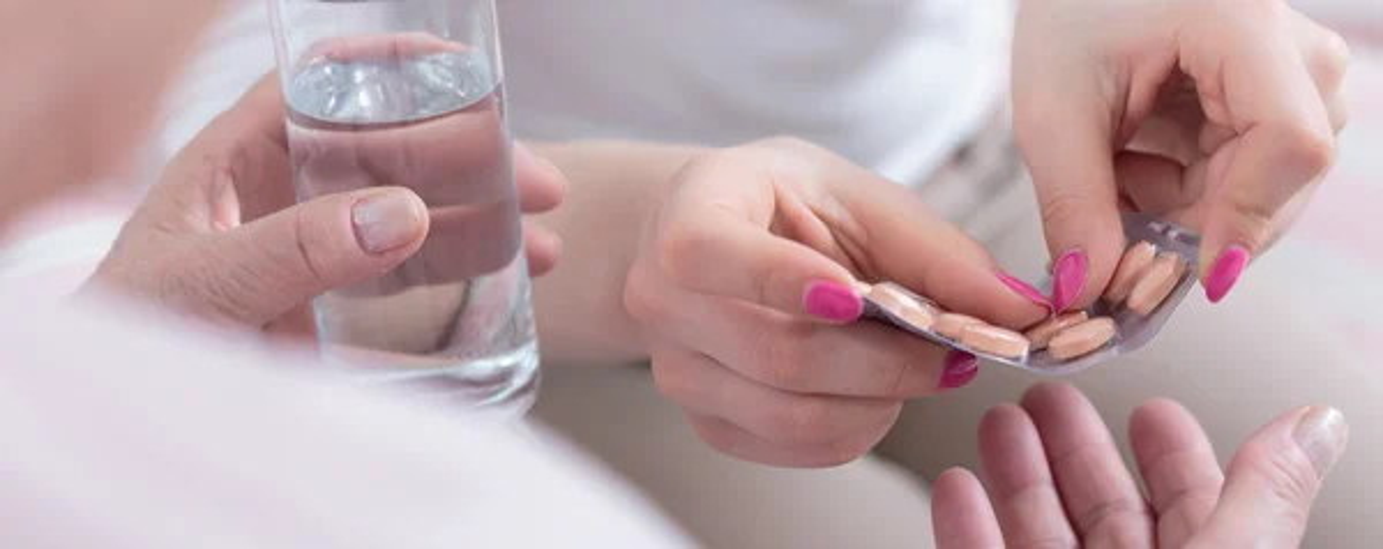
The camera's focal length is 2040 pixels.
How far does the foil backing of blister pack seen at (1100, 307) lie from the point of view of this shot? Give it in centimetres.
Looks like 54.0 cm.

